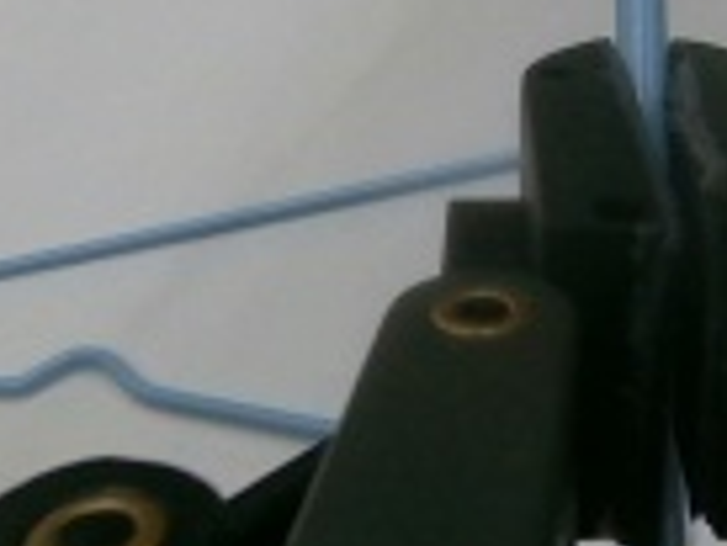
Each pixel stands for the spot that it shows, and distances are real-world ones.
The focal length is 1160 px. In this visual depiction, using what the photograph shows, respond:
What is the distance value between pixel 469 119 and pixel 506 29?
36 millimetres

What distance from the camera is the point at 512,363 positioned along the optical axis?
7.4 centimetres

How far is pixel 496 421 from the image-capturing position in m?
0.07

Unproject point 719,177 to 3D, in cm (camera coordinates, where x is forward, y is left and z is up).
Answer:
(8.8, -2.8, 0.8)

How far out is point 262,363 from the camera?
1.007 ft

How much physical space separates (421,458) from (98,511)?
1.9 centimetres

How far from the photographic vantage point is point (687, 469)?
9.1cm

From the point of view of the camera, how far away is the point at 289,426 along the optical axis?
0.29 metres

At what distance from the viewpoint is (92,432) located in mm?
309

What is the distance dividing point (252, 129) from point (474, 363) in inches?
11.13

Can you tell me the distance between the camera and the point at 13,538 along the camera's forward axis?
6.7 centimetres

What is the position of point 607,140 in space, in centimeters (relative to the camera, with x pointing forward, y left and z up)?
(9.7, -2.1, 1.1)

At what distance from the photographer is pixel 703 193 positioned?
0.09 metres

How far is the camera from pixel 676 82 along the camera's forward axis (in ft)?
0.36

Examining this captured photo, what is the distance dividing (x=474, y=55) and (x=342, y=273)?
81 mm

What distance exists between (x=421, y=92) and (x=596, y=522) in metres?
0.26

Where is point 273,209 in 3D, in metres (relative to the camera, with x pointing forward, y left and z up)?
(0.330, 0.023, 0.018)

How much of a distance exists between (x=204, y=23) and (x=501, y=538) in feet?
1.10
